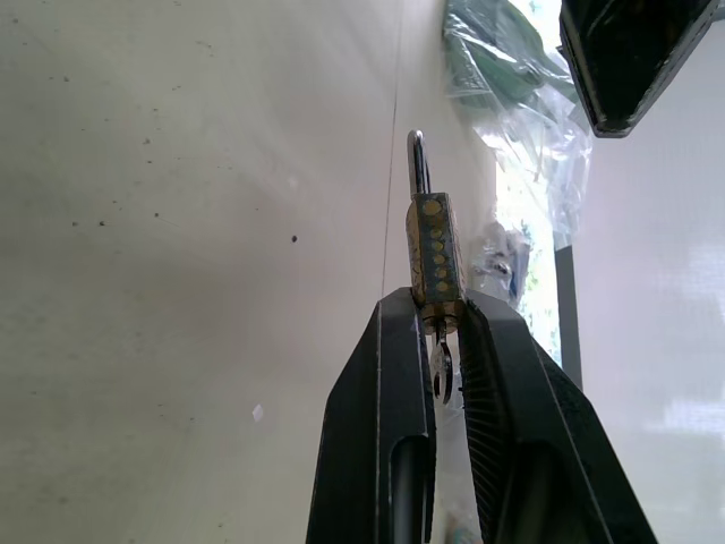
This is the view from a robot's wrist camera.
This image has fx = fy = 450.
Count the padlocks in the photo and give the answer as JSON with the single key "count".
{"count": 1}

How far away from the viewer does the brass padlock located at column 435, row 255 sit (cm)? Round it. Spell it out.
Nine centimetres.

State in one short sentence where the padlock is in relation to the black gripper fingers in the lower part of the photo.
The padlock is between the tips of the two black gripper fingers.

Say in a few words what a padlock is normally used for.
Locking things shut

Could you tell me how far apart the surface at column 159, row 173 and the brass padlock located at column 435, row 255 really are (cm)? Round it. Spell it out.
Nine centimetres.

